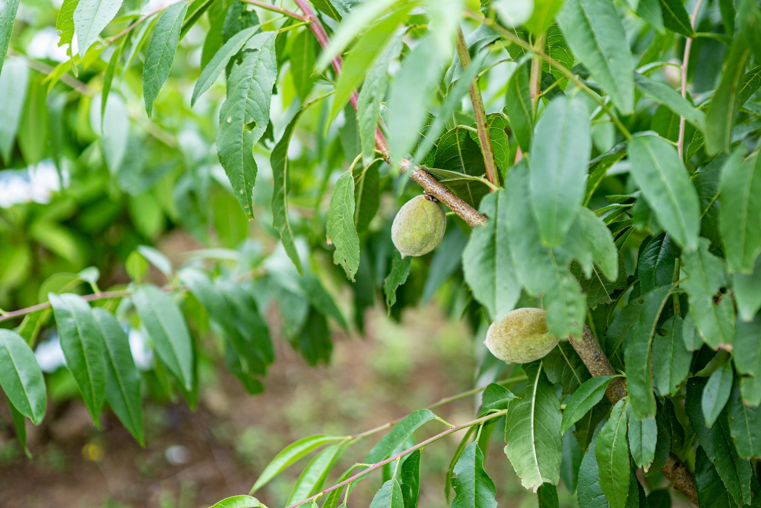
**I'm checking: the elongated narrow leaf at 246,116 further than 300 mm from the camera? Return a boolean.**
true

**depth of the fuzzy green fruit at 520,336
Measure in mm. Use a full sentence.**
The fuzzy green fruit at 520,336 sits 398 mm from the camera.

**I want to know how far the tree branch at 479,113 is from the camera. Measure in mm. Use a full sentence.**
Along the camera's viewing axis, the tree branch at 479,113 is 378 mm out.

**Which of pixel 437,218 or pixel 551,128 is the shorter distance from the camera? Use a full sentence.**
Out of pixel 437,218 and pixel 551,128, closest to the camera is pixel 551,128.

